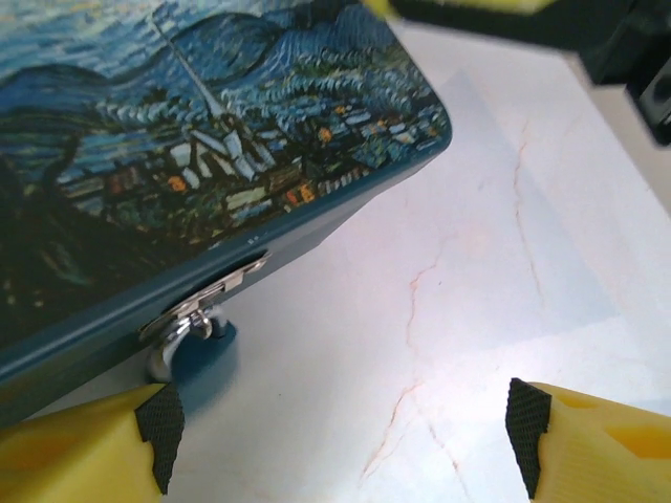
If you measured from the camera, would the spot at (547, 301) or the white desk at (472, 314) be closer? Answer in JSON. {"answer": "white desk at (472, 314)"}
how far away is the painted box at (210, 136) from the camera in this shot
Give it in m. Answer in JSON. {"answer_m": 0.072}
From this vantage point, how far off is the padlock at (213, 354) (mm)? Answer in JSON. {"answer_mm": 133}
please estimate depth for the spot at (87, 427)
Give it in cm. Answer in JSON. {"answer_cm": 7.1}
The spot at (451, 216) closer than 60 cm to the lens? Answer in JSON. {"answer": true}
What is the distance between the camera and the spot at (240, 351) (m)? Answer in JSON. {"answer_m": 0.138}
